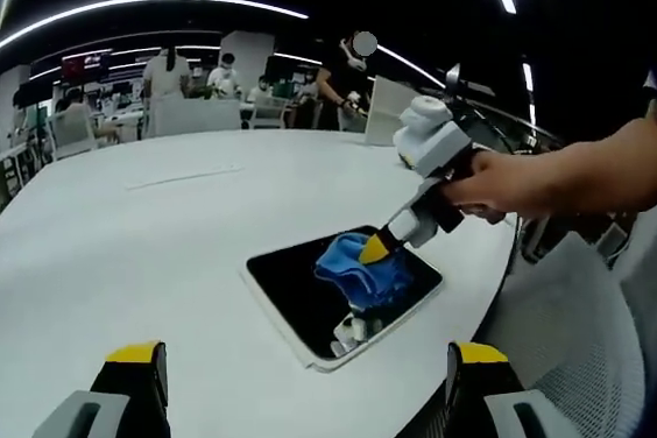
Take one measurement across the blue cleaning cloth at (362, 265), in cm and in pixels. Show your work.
Actual size ≈ 10.7 cm
Edges: (332, 241), (399, 296)
Size in the image = √((399 − 332)² + (296 − 241)²) = 87 px
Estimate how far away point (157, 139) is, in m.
0.925
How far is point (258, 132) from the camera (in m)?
1.117
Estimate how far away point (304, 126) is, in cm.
369.2
